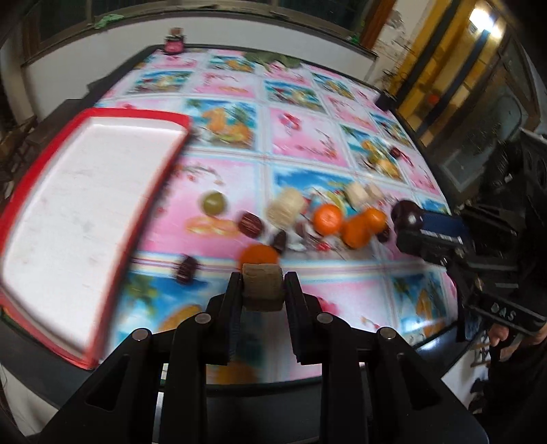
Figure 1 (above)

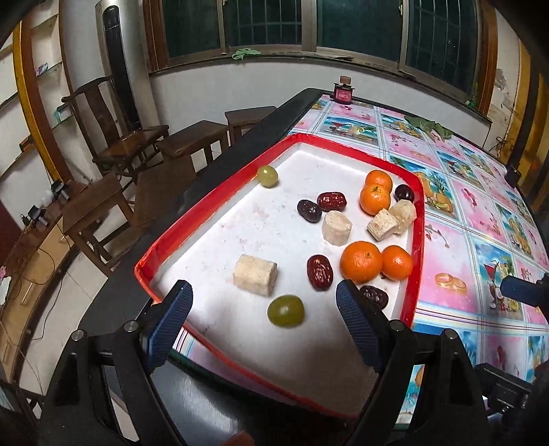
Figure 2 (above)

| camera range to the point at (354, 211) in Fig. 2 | 0.225 m |
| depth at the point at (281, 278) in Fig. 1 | 0.121 m |
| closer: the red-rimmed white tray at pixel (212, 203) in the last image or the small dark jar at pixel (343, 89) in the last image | the red-rimmed white tray |
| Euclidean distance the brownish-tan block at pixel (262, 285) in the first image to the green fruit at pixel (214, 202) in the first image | 0.109 m |
